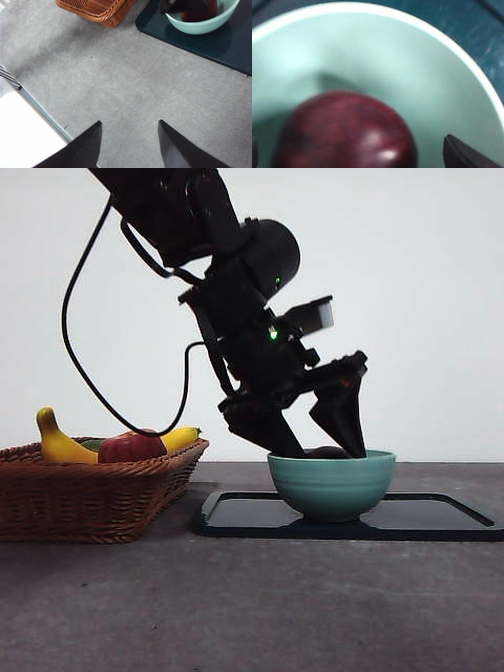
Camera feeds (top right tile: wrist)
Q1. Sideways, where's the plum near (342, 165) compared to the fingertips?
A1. 0.4 centimeters left

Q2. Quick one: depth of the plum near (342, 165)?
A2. about 11.4 centimeters

